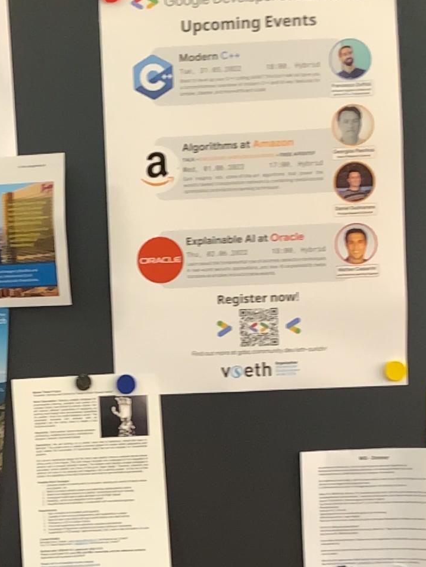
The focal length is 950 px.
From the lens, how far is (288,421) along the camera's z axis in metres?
1.35

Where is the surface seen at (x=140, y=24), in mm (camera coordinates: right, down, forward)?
(-103, -364, 1369)

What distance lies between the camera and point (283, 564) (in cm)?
134

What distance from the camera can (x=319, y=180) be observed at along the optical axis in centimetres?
137

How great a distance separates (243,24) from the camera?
4.52ft

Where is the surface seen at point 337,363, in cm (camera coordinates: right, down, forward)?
(18, 11, 136)

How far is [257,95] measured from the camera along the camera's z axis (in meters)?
1.37

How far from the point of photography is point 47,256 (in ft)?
4.32

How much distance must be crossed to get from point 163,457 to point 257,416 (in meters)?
0.15

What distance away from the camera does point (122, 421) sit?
52.5 inches

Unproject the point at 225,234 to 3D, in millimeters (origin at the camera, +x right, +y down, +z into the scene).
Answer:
(17, -69, 1355)

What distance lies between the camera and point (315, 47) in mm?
1381

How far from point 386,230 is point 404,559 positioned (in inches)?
18.5

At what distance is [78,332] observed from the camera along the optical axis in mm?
1342
